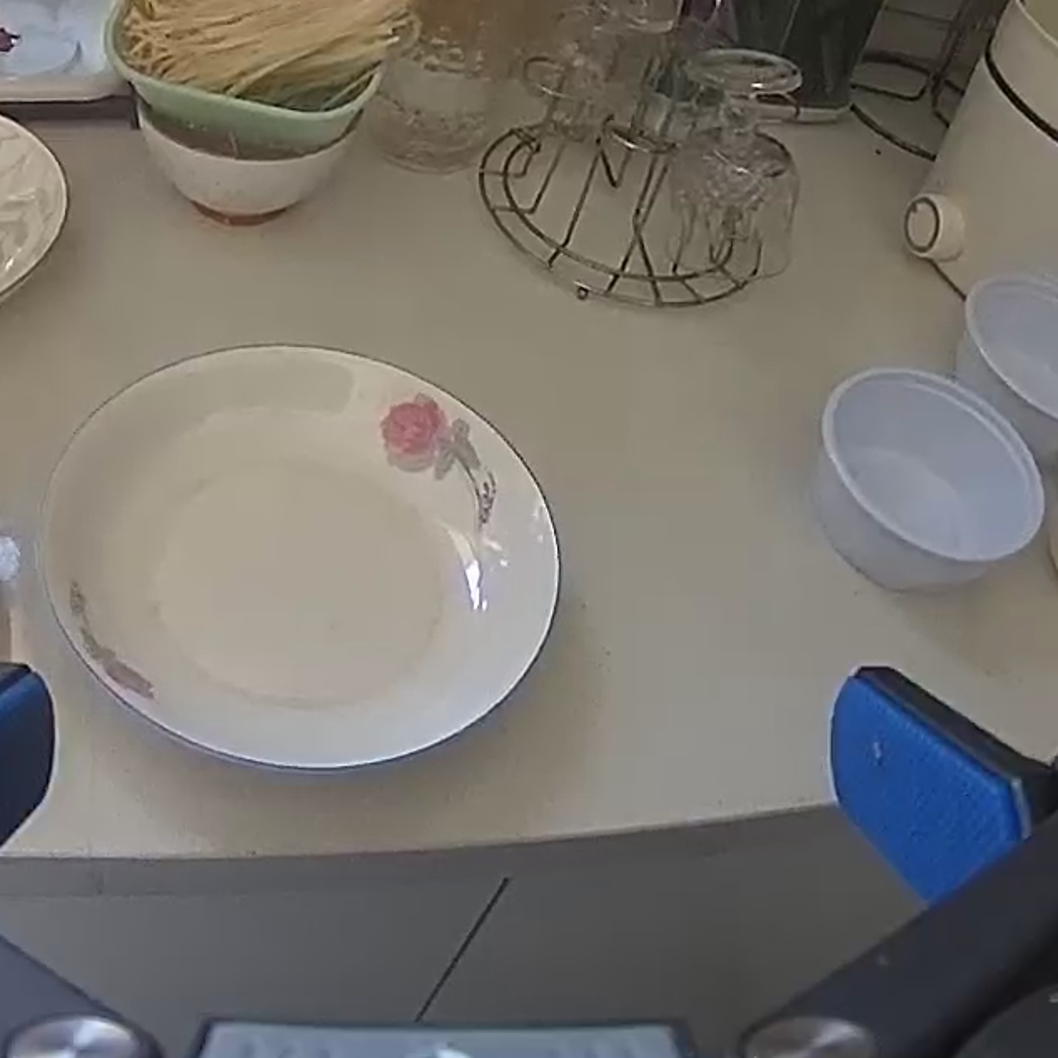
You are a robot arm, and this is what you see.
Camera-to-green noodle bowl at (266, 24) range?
573 mm.
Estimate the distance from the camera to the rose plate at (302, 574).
500 mm.
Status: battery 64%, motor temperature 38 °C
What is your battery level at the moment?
My battery level is 64%.
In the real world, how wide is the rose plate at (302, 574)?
202 mm.
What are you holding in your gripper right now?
I'm not holding anything; my gripper is open and empty.
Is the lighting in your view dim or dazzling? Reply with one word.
Dim
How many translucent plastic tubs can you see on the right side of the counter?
I can see two translucent plastic tubs on the right.
